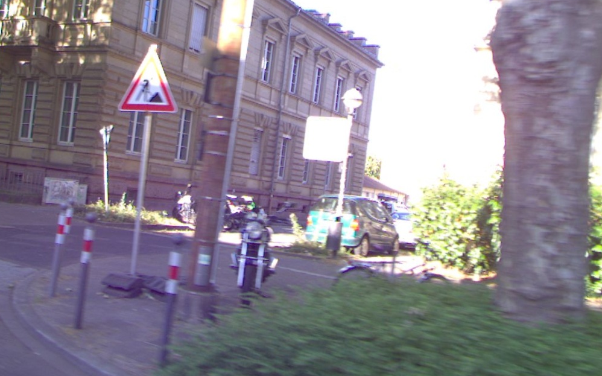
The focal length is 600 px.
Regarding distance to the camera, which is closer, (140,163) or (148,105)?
(148,105)

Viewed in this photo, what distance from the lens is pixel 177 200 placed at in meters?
24.4

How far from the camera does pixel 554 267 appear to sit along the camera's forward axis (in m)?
4.65

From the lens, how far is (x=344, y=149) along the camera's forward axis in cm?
1346

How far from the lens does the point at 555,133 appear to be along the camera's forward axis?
453 cm

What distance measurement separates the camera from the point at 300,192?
33.0m

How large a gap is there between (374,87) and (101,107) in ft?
79.1

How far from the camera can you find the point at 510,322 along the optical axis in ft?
15.7

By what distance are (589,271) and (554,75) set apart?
1468 mm

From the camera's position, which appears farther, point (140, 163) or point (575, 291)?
point (140, 163)

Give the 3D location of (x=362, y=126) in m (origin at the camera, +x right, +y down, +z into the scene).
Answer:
(3.88, -3.86, 39.34)

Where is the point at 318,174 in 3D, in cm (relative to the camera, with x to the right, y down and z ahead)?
(91, -76, 3443)

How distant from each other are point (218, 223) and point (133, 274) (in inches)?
130

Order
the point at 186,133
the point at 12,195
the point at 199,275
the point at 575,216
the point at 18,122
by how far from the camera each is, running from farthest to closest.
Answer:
the point at 186,133, the point at 18,122, the point at 12,195, the point at 199,275, the point at 575,216

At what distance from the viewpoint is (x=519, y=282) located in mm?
4742

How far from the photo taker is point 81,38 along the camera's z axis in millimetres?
20536

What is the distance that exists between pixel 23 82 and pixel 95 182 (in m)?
5.60

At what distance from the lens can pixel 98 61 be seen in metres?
20.1

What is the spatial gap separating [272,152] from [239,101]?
23.6 metres

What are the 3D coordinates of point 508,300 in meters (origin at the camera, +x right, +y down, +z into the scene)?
(1.59, 0.84, 4.81)

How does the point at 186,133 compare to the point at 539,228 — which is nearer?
the point at 539,228

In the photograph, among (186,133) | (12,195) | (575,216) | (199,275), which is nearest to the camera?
(575,216)

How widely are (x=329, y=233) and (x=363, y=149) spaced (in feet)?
89.0
